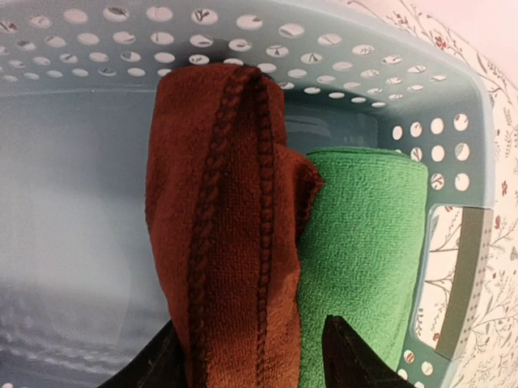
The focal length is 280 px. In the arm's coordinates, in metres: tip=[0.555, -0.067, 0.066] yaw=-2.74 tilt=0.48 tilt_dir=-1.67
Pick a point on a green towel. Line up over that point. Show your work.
Green towel: at (360, 242)
Going straight down, the gripper lands at: (257, 329)
Error right in the picture ≈ 0.042 m
Error up in the picture ≈ 0.031 m
Picture right, in the arm's axes = (cos(yaw), sin(yaw)) = (cos(-2.74), sin(-2.74)) = (-0.920, -0.391)
Picture up, in the arm's axes = (-sin(yaw), cos(yaw)) = (0.391, -0.920)
Move = error right × picture right + error up × picture up = 0.042 × (-0.920, -0.391) + 0.031 × (0.391, -0.920) = (-0.027, -0.045) m
New position = tip + move = (0.555, -0.067) + (-0.027, -0.045) = (0.528, -0.112) m
Distance to move = √((-0.027)² + (-0.045)²) = 0.052 m
Already lined up (within 0.02 m)? 0.052 ≥ 0.02, so no
